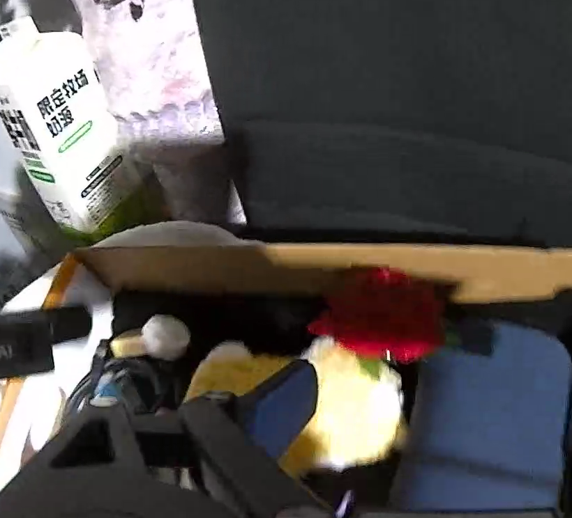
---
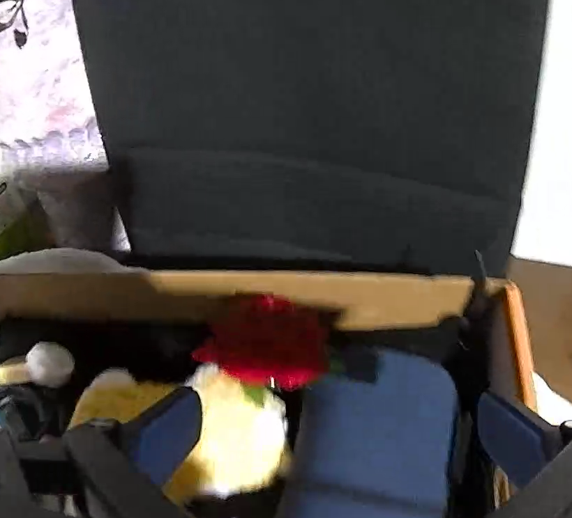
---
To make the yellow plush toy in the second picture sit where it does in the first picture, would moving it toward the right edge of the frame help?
Yes.
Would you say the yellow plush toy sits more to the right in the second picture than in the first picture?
No.
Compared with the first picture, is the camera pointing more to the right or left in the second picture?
Right.
